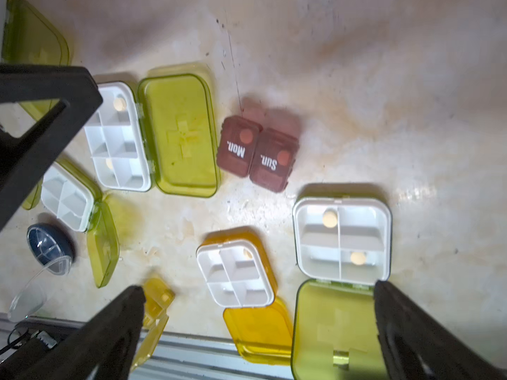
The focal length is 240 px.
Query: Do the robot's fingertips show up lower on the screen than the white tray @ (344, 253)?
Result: Yes
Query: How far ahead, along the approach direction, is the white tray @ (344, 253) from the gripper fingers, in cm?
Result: About 7.2 cm
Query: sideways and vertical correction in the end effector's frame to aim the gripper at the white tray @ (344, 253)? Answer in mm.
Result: Right by 66 mm, down by 45 mm
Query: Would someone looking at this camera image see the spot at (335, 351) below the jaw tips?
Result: Yes
